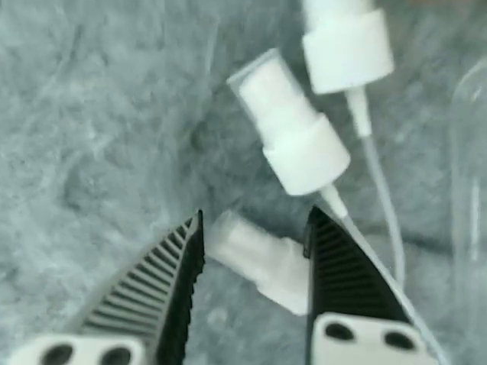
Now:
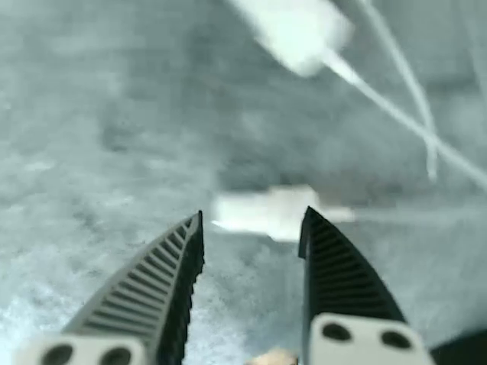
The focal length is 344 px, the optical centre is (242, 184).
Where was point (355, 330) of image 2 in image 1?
on the gripper
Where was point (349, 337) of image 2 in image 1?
on the gripper
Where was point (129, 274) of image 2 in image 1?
on the gripper
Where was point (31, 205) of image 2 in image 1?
out of view
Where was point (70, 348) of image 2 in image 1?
on the gripper
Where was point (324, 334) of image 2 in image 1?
on the gripper
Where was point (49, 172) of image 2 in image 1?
out of view
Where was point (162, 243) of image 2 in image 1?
on the gripper
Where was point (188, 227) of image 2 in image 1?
on the gripper
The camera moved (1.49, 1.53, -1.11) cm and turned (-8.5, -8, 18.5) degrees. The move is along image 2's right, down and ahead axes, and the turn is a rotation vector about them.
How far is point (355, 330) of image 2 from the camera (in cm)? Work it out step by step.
Same point in image 1: it moves with the camera, so can't triangulate
Estimated depth ≈ 7.5 cm
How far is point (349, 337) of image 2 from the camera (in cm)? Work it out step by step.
Same point in image 1: it moves with the camera, so can't triangulate
Estimated depth ≈ 7.4 cm
